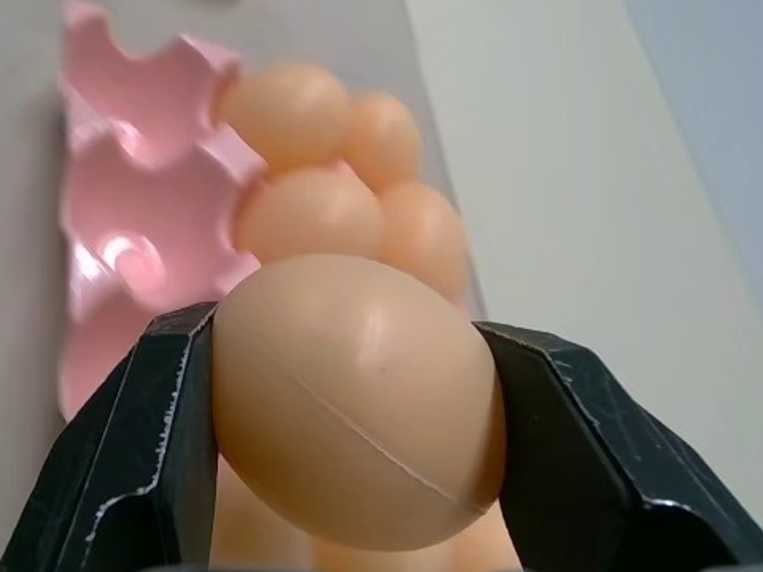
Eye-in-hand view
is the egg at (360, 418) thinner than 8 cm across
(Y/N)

Y.

